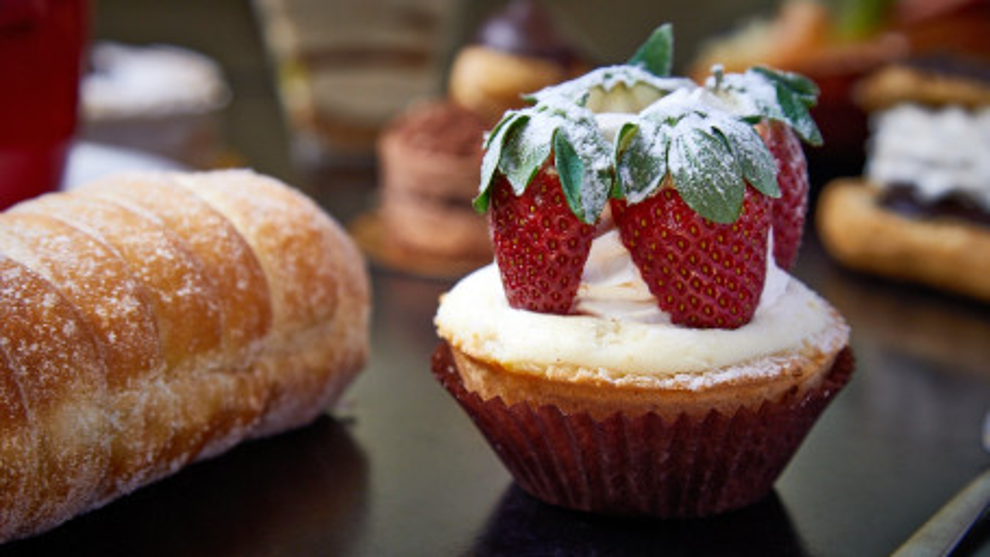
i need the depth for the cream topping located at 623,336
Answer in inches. 12.8 in
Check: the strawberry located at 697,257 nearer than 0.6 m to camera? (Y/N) Y
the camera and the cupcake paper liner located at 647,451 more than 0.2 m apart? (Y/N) Y
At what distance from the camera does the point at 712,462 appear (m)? 0.335 m
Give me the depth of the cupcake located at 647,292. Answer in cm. 33.2 cm
